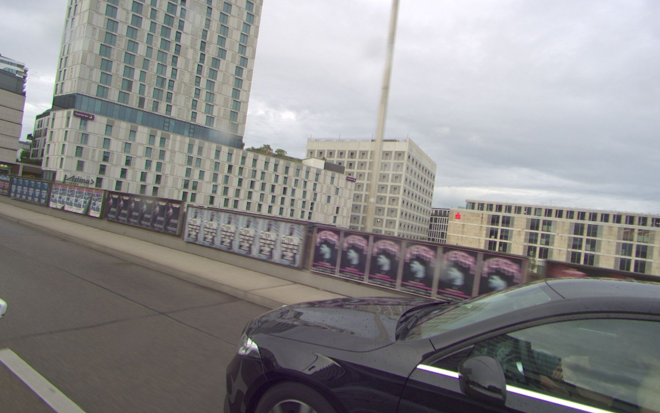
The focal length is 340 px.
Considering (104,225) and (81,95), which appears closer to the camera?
(104,225)

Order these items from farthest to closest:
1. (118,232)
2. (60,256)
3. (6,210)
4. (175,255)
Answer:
(6,210) > (118,232) > (175,255) > (60,256)

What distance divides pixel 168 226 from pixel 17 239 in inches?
132

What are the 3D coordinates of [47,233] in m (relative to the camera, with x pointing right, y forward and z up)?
(-7.95, 9.68, -0.73)

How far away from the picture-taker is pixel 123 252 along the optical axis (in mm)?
7790

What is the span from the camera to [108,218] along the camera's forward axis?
1077cm

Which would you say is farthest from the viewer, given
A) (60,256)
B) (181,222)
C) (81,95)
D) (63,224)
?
(81,95)

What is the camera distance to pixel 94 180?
76.6 m

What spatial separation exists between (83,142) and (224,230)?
85797mm

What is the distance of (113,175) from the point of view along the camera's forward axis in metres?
78.4

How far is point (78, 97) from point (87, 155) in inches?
468

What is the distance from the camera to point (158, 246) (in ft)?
30.4

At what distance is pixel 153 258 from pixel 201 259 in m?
1.03

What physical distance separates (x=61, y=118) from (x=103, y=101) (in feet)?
33.2

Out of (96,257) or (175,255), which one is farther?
(175,255)

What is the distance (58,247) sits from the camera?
7.95 m

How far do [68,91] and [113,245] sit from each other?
295 feet

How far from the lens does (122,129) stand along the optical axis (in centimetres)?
7912

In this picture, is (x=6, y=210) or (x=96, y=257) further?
(x=6, y=210)

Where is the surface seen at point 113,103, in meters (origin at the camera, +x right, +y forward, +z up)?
(-48.82, 78.23, 22.22)

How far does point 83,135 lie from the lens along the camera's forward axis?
7568cm

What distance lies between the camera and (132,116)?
80.3 m

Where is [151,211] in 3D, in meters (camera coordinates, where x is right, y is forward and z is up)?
(-5.00, 9.69, -0.14)
